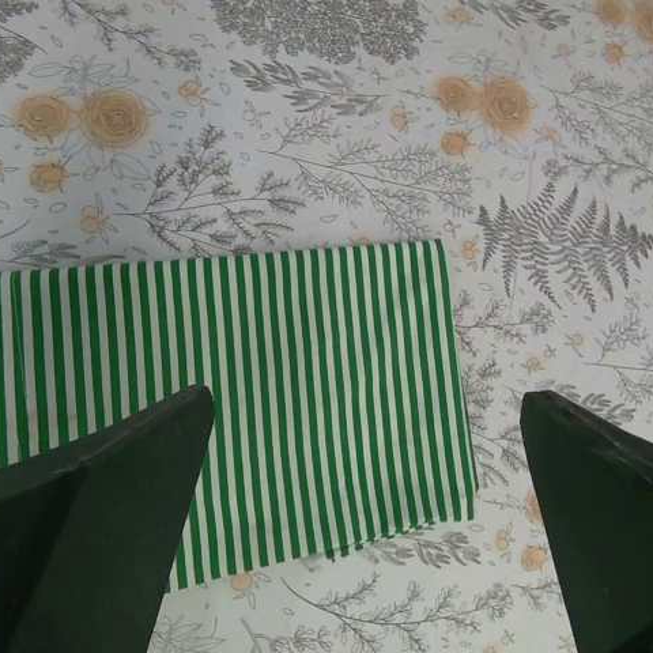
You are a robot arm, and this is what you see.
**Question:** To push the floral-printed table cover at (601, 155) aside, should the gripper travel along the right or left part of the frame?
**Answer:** right

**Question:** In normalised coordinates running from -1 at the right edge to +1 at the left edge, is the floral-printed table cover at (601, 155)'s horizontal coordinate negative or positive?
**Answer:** negative

